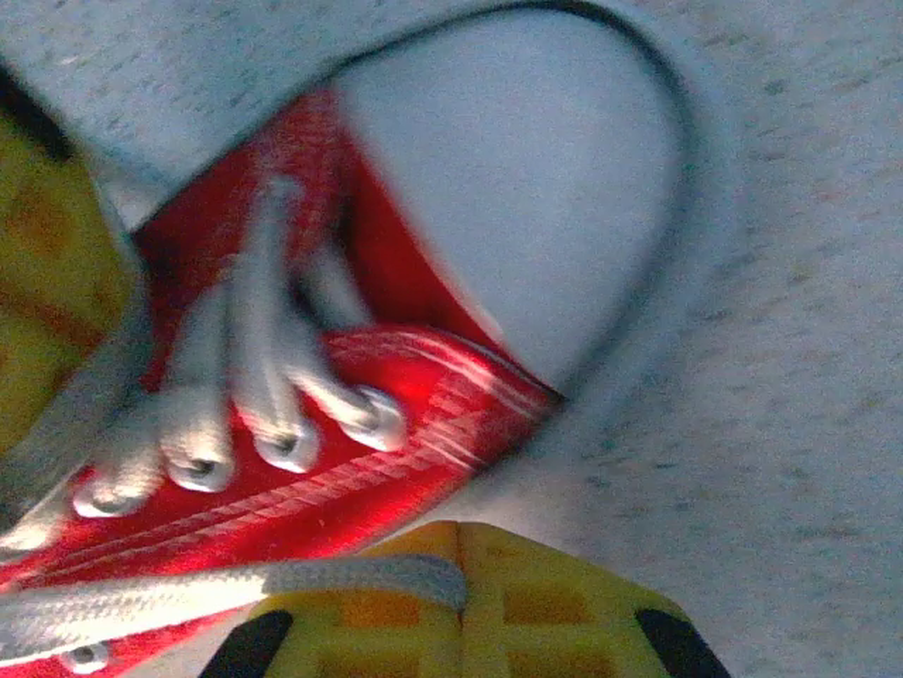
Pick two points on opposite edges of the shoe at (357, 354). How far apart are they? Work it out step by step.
True span ~ 7.3 cm
Endpoints: (239, 143), (440, 501)
Apparent span = sqrt((440 - 239)**2 + (501 - 143)**2) = 411 px
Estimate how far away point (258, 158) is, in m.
0.098
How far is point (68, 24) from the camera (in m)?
0.160
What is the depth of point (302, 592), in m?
0.067
